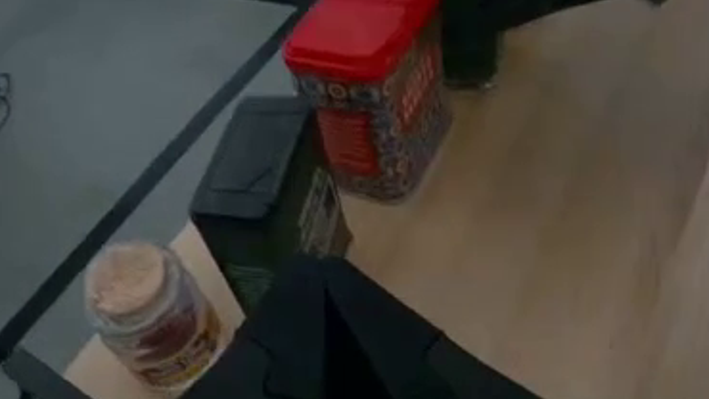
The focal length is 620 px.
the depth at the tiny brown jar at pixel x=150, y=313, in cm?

20.5 cm

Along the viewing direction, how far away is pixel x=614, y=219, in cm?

26.4 cm

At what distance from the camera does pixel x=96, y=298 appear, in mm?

205 mm

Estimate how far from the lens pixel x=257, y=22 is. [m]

2.057 m

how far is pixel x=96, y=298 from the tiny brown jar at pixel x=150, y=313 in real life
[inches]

0.8 in

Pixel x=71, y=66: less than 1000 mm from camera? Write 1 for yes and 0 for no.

0

